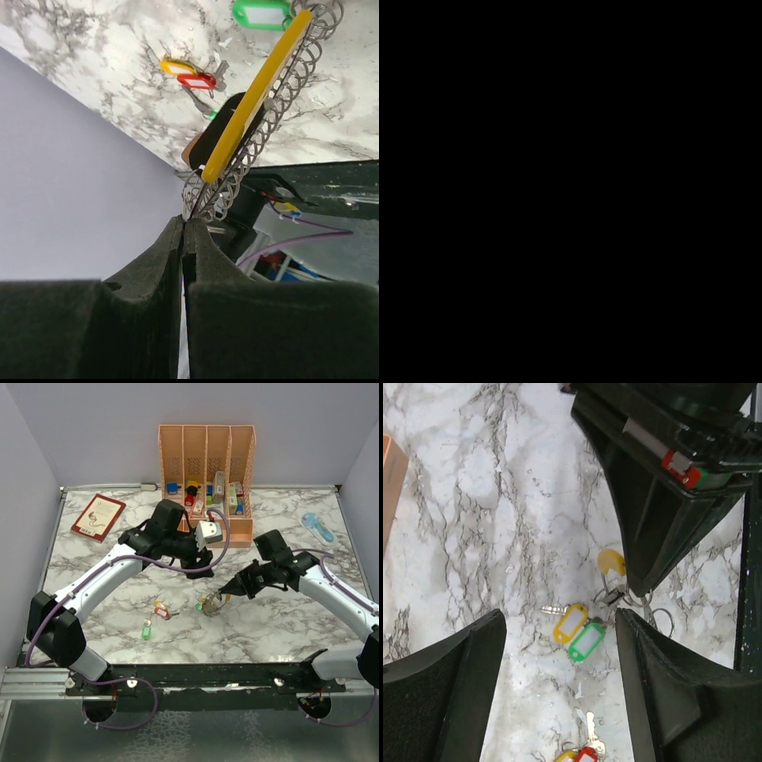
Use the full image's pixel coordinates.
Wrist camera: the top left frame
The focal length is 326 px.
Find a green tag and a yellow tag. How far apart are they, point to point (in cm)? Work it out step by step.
Green tag: at (262, 14), depth ≈ 22.1 cm
Yellow tag: at (258, 91), depth ≈ 13.2 cm
Gap across the image ≈ 8.1 cm
Depth gap = 22.1 - 13.2 = 8.9 cm
Distance = sqrt(gap across the image^2 + depth gap^2) = sqrt(8.1^2 + 8.9^2) = 12.0 cm
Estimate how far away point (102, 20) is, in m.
0.337
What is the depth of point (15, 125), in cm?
66.3
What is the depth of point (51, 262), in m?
0.701
